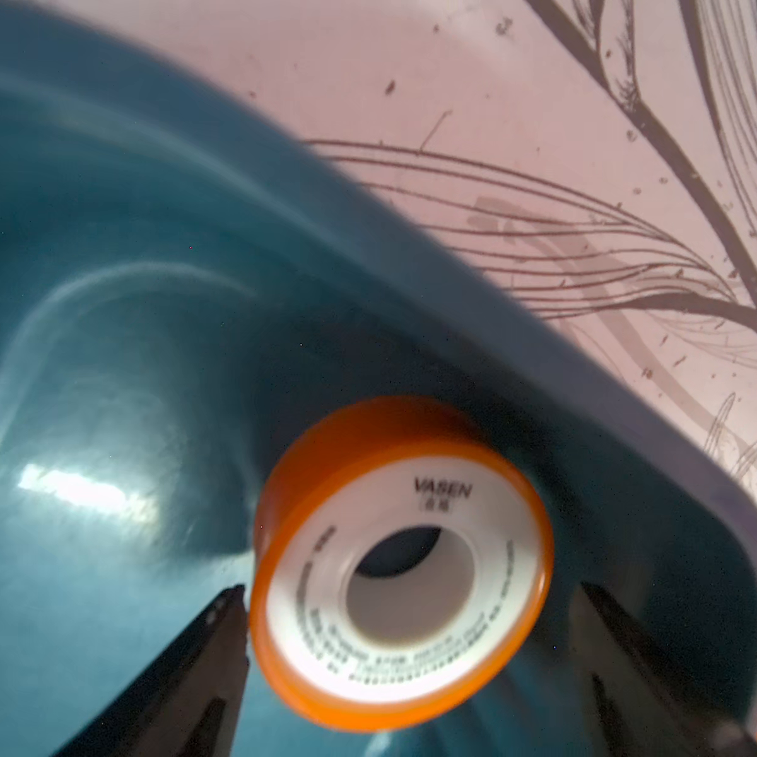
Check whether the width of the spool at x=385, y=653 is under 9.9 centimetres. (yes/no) Yes
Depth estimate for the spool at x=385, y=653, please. 0.096 metres
